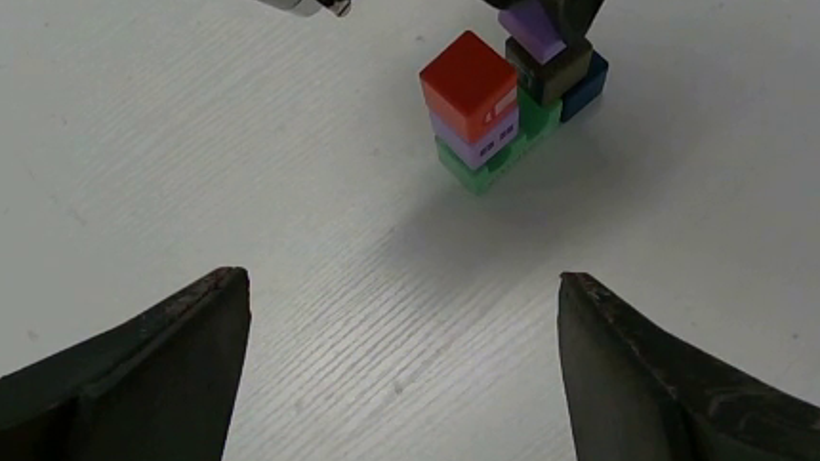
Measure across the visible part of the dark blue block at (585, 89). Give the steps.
Real span ≈ 3.6 cm
Edges: (564, 120), (605, 61)
Span in the image = √((605 − 564)² + (120 − 61)²) = 72 px
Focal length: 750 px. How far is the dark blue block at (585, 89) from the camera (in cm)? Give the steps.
Depth = focal length × real span ÷ span in the image = 750 × 3.6 ÷ 72 = 37.5 cm
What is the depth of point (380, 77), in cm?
41.0
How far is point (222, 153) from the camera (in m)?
0.405
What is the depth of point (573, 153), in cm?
38.6
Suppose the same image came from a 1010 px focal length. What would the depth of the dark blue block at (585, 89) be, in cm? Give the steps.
Depth = focal length × real span ÷ span in the image = 1010 × 3.6 ÷ 72 = 50.5 cm
